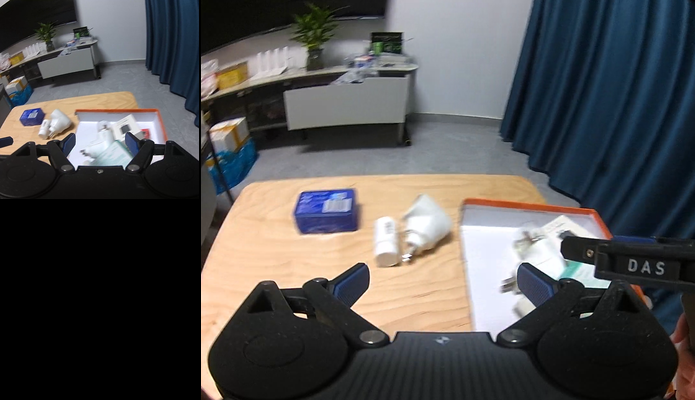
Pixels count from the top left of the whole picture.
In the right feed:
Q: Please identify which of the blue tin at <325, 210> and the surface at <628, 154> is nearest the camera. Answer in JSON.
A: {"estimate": "blue tin at <325, 210>"}
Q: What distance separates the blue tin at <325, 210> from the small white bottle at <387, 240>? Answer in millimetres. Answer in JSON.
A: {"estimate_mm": 94}
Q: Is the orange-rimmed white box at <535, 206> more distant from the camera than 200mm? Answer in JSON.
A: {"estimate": true}
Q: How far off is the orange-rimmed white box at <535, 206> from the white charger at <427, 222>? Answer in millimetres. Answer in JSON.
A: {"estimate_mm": 155}
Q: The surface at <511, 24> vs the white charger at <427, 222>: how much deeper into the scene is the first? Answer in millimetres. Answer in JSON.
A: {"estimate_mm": 923}
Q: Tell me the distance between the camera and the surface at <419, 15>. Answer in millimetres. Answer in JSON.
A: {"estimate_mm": 1096}
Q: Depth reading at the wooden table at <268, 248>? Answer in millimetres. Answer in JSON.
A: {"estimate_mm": 242}
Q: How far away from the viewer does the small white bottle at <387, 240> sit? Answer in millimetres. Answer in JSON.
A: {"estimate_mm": 256}
